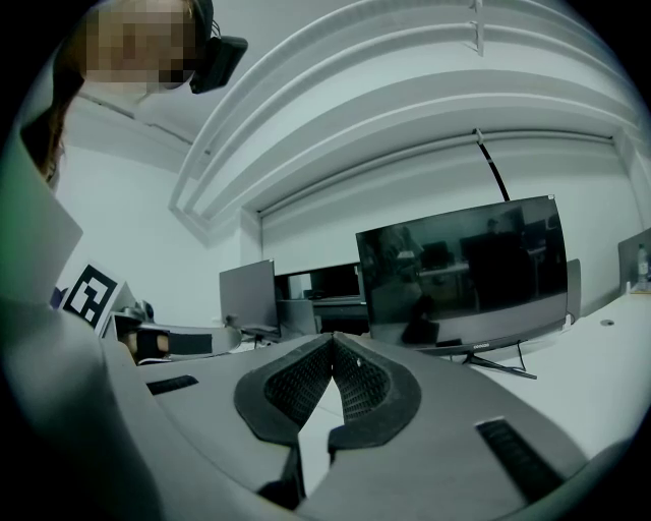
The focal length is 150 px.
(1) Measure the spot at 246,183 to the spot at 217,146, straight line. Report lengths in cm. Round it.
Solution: 147 cm
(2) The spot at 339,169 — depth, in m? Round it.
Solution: 0.90 m
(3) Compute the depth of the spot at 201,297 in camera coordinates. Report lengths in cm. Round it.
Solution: 137 cm
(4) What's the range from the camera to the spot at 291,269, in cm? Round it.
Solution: 111 cm
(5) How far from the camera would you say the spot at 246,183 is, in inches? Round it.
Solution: 44 in
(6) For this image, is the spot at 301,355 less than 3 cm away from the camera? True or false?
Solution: False
